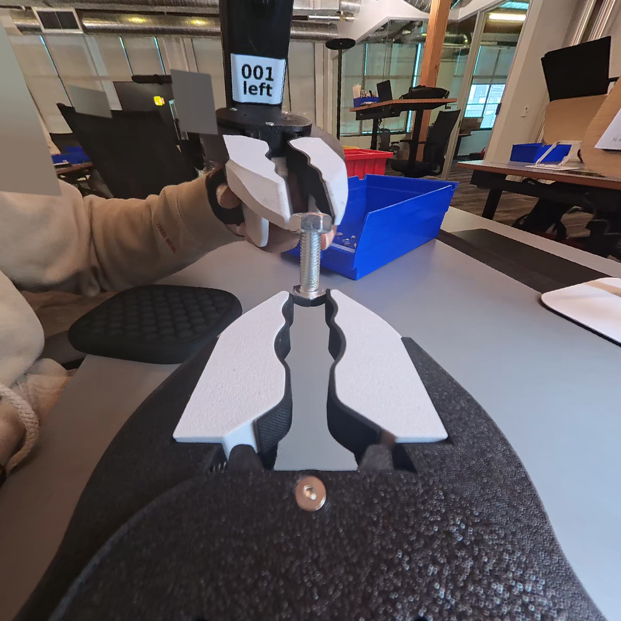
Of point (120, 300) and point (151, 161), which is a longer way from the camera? point (151, 161)
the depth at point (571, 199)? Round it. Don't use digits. one hundred thirty-eight centimetres
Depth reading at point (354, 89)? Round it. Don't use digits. three hundred thirty-seven centimetres
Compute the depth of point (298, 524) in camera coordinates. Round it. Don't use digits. five centimetres
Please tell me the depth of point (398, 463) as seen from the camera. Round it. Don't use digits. six centimetres
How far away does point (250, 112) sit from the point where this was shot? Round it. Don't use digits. nineteen centimetres
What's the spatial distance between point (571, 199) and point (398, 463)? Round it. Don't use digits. two hundred centimetres
